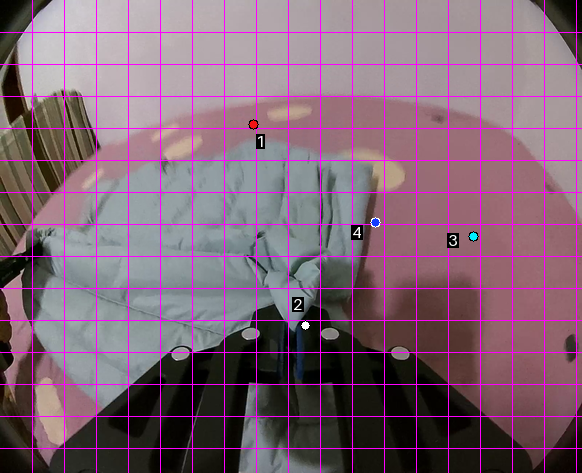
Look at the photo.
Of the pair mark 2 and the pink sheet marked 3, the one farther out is the pink sheet marked 3.
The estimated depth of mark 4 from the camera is 8.6 in.
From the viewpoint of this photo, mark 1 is 17.1 in away.
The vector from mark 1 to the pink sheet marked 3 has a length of 17.7 in.
